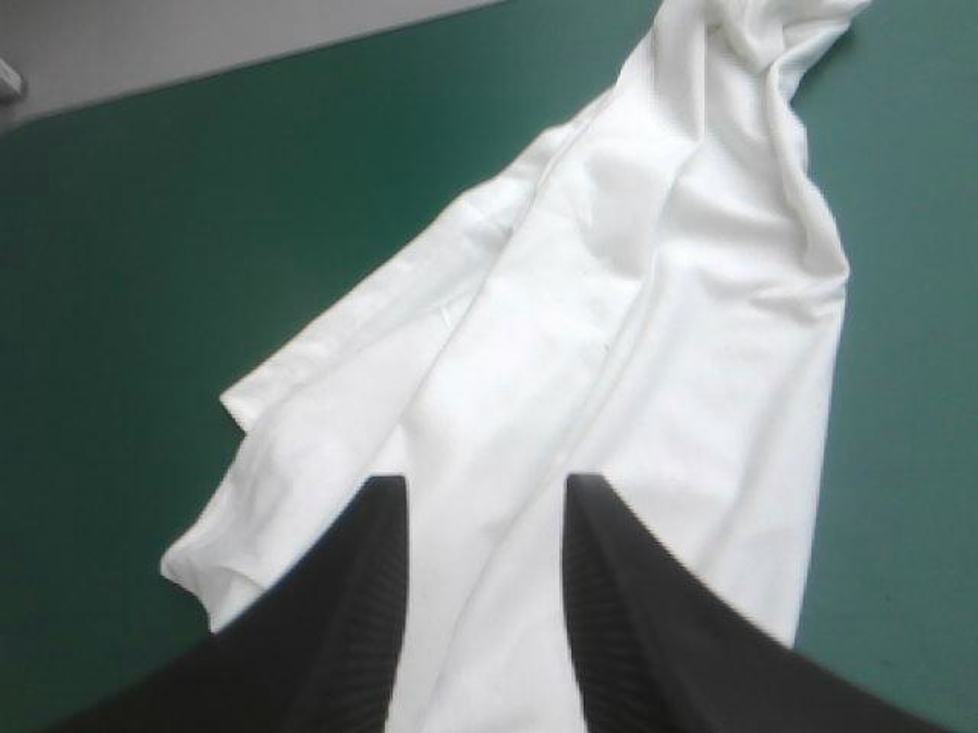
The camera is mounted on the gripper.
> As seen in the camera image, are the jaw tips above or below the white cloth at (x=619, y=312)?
below
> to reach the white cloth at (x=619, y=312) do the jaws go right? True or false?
true
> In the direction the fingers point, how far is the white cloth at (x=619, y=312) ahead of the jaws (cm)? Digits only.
23.4
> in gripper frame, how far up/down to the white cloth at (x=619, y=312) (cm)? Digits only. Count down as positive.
4.7
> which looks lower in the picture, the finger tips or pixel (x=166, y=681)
pixel (x=166, y=681)
